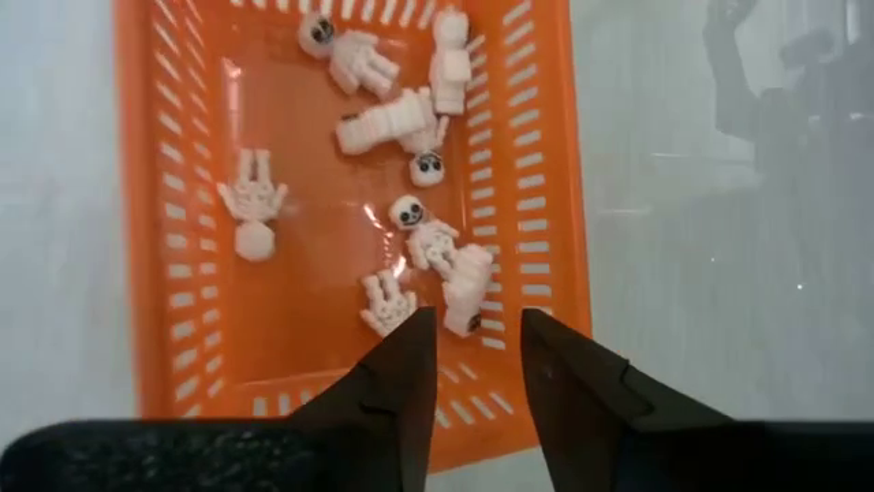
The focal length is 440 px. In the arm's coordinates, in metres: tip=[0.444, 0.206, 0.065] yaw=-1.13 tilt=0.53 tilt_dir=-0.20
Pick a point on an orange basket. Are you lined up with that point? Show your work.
Orange basket: pixel (253, 334)
Spot straight below the gripper: (412, 310)
Gap right in the image ≈ -0.056 m
Gap up in the image ≈ -0.006 m
Image right, in the arm's axes = (cos(yaw), sin(yaw)) = (cos(-1.13), sin(-1.13)) = (0.427, -0.904)
Image up, in the arm's axes = (-sin(yaw), cos(yaw)) = (0.904, 0.427)
Move = gap right × image right + gap up × image up = -0.056 × (0.427, -0.904) + (-0.006) × (0.904, 0.427) = (-0.029, 0.048) m
Target = tip + move = (0.444, 0.206) + (-0.029, 0.048) = (0.415, 0.254) m
Length of the move = √((-0.029)² + 0.048²) = 0.056 m
Lined up (within 0.02 m)? 0.056 ≥ 0.02, so no
